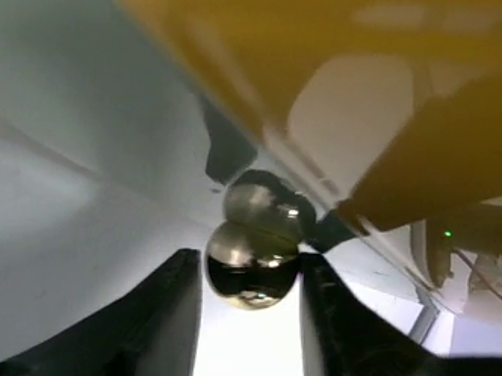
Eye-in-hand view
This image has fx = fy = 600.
> you're the gripper. is the small metal knob at (254, 265) less than 2 centimetres from your fingertips? Answer yes or no.
Yes
